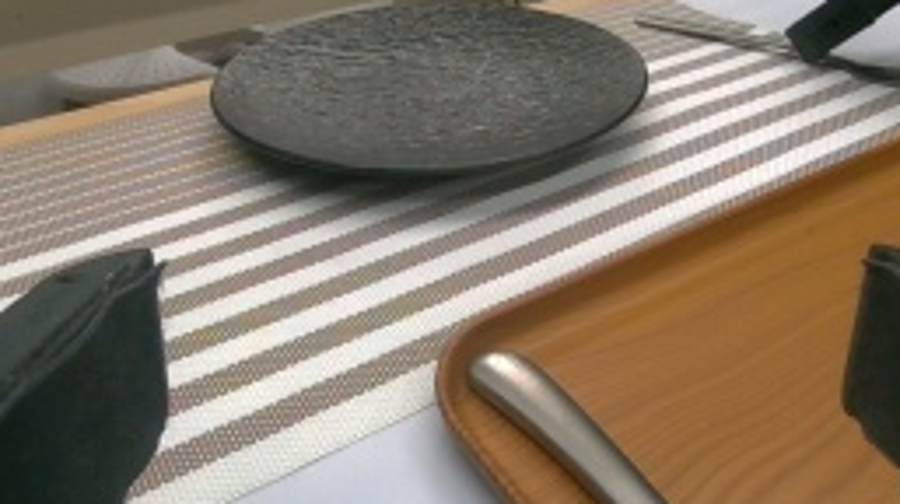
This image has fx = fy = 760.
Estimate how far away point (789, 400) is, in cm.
20.6
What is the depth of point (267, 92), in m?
0.37
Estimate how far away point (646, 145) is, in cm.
34.1
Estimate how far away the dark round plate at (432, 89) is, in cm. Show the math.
True size ~ 19.7 cm
Edges: (215, 89), (642, 89)
Size in pixels = 642 - 215 = 427 px
Distance = focal length * true size / size in pixels = 760 * 19.7 / 427 = 35.1 cm
